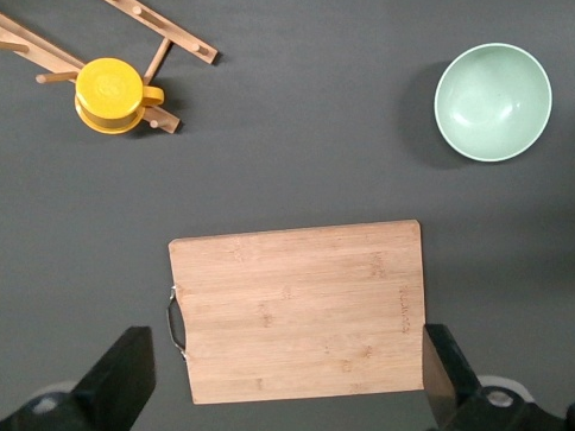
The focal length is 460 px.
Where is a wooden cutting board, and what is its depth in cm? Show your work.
Pixel: (295, 312)
Edges: (185, 322), (423, 304)
Apparent size = √((423 - 185)² + (322 - 304)²) = 239 px
Actual size ≈ 32.3 cm
Distance from the camera = focal length · actual size / apparent size = 460 · 32.3 / 239 = 62.2 cm
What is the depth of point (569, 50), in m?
0.569
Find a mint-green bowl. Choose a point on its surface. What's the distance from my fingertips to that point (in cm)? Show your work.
Where the fingertips would meet: at (289, 354), depth ≈ 16.4 cm
Mint-green bowl: at (493, 101), depth ≈ 57.0 cm
Forward = object depth - fingertip depth = 57.0 - 16.4 = 40.6 cm
Right of the fingertips ≈ 22.8 cm
Down from the fingertips ≈ -16.1 cm
Straight-line distance = √(forward² + right² + down²) = √(40.6² + 22.8² + (-16.1)²) = 49.3 cm
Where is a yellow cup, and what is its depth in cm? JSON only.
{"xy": [113, 97], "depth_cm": 48.7}
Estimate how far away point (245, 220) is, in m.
0.614
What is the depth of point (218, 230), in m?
0.617
